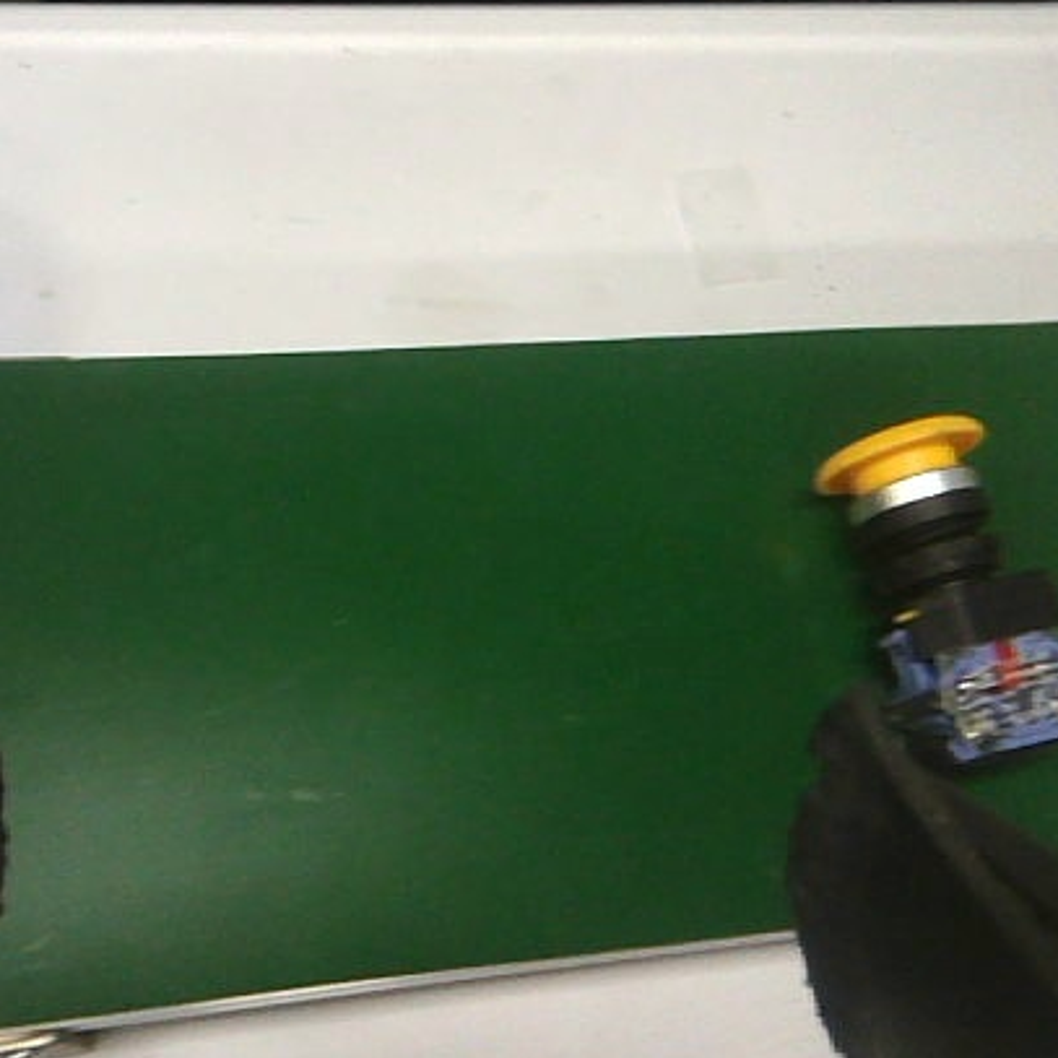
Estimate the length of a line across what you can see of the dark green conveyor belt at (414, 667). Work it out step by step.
Real span ~ 14.7 cm
Endpoints: (403, 353), (425, 969)
Span in the image = sqrt((425 - 403)**2 + (969 - 353)**2) = 616 px
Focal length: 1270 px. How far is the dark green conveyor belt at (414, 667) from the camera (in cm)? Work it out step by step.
Distance = focal length * real span / span in the image = 1270 * 14.7 / 616 = 30.3 cm
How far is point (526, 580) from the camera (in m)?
0.303
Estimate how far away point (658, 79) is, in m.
0.460
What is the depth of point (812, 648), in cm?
30.6
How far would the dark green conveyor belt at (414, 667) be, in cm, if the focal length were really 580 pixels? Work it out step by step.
Distance = focal length * real span / span in the image = 580 * 14.7 / 616 = 13.8 cm
